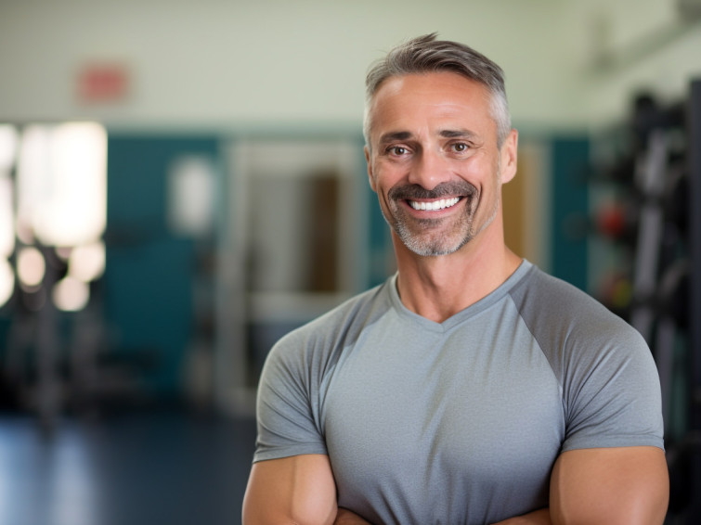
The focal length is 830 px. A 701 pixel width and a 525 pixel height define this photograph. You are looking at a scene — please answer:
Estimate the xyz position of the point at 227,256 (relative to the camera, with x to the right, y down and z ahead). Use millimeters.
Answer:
(-930, -45, 6266)

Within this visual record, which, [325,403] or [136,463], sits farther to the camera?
[136,463]

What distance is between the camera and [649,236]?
3.73 m

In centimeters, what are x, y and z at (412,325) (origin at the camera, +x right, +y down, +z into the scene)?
(10, 10, 133)

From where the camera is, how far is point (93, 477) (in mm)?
4132

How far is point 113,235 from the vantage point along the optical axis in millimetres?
6132

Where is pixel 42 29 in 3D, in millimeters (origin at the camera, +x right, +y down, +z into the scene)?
(-2300, -1743, 6219)

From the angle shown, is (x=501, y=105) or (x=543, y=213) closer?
(x=501, y=105)

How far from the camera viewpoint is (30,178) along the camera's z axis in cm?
637

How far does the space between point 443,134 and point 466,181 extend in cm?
8

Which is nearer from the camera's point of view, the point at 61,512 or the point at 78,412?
the point at 61,512

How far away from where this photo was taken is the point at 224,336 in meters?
6.30

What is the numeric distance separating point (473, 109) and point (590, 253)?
510 centimetres

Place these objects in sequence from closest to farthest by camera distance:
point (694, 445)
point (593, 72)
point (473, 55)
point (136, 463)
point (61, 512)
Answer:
point (473, 55) → point (694, 445) → point (61, 512) → point (136, 463) → point (593, 72)

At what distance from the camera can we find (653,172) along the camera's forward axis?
11.7 ft

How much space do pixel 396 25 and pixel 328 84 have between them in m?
0.66

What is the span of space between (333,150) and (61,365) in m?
2.65

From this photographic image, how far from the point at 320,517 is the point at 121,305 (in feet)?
17.5

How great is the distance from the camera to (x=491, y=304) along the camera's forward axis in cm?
130

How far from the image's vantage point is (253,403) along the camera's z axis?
245 inches

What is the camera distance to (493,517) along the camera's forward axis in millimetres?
1205

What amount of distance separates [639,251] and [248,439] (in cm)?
261

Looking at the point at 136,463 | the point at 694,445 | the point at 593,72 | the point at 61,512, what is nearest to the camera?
the point at 694,445
